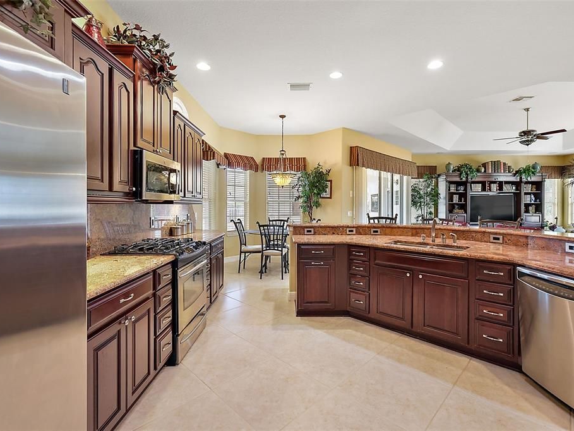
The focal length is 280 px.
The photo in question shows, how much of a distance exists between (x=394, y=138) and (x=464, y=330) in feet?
18.1

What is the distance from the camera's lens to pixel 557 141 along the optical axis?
7.96 meters

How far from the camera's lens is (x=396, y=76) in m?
3.82

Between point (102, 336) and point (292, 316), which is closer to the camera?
point (102, 336)

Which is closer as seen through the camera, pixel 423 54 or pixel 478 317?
pixel 478 317

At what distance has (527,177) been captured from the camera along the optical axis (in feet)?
27.5

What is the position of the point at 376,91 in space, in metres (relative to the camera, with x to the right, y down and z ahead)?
(1.40, -1.93, 4.33)

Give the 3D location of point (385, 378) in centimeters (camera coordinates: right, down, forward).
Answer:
(79, 129, 221)

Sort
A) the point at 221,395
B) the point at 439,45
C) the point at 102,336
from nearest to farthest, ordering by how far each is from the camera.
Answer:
1. the point at 102,336
2. the point at 221,395
3. the point at 439,45

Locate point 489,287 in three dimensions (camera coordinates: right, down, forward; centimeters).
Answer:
(175, 62, 237)

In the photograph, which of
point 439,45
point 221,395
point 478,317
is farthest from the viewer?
point 439,45

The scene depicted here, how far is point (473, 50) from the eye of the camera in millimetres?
3162

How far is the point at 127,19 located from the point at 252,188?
457cm

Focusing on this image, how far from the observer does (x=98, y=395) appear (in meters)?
1.49

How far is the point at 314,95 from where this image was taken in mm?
4492

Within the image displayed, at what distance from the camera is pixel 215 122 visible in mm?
6012

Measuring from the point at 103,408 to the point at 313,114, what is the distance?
515 centimetres

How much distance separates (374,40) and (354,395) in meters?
3.36

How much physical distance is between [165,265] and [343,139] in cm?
514

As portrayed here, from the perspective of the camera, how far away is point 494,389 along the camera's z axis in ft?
6.73

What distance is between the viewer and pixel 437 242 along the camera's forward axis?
322cm

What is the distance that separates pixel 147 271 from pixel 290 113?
4.29m

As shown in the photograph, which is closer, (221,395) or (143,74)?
(221,395)
